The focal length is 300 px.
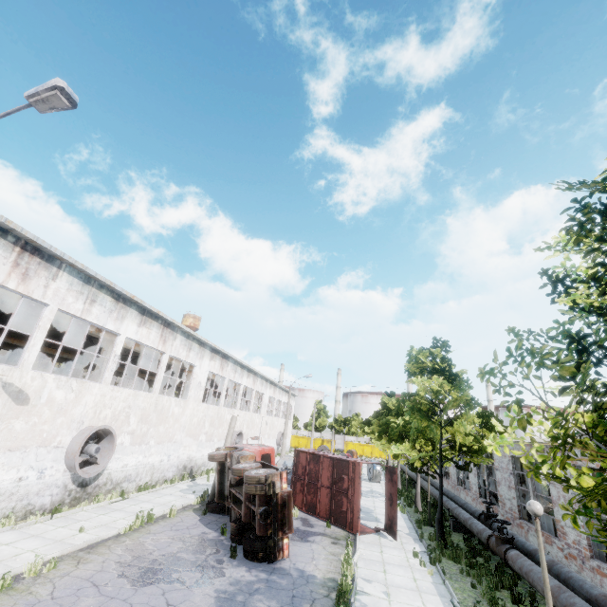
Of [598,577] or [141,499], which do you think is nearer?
[598,577]

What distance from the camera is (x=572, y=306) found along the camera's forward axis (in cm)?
482

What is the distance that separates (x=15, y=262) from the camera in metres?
11.3

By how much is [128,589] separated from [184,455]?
15.2m

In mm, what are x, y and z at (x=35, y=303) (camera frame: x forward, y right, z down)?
(14703, -12980, 23)

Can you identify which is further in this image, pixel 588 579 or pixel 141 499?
pixel 141 499

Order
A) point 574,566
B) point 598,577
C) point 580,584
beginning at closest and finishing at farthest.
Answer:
point 580,584 < point 598,577 < point 574,566

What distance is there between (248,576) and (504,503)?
16.7 meters

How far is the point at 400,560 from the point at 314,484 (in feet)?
20.1

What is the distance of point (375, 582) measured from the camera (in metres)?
9.95

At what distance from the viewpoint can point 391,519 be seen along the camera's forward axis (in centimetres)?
1478

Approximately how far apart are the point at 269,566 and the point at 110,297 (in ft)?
45.0

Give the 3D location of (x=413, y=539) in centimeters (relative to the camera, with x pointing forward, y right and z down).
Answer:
(1490, 538, 1157)

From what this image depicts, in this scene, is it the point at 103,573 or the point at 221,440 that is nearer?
the point at 103,573

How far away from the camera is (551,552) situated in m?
13.6

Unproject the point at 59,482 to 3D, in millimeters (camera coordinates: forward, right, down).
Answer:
(13141, -10574, 7741)

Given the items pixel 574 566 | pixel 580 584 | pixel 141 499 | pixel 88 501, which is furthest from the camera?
pixel 141 499

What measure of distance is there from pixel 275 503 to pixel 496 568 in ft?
30.0

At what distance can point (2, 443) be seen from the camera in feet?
36.2

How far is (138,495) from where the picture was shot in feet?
55.5

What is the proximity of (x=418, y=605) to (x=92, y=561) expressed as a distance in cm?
995

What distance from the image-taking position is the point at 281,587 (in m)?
9.07

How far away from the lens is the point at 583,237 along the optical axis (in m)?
4.06
